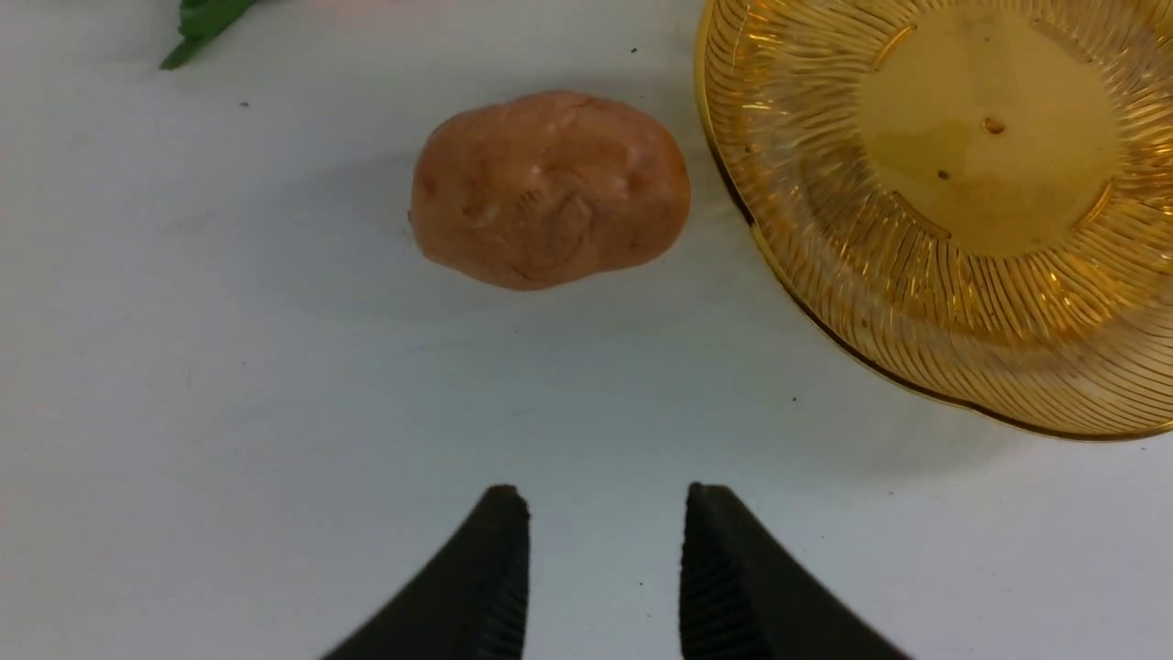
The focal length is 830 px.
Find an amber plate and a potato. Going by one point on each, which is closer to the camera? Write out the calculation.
Amber plate: at (938, 131), depth ≈ 32.7 cm
Potato: at (552, 195), depth ≈ 25.3 cm
Compare the depths: 25.3 < 32.7
Answer: potato
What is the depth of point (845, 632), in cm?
7.8
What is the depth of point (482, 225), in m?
0.25
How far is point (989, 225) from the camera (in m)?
0.32
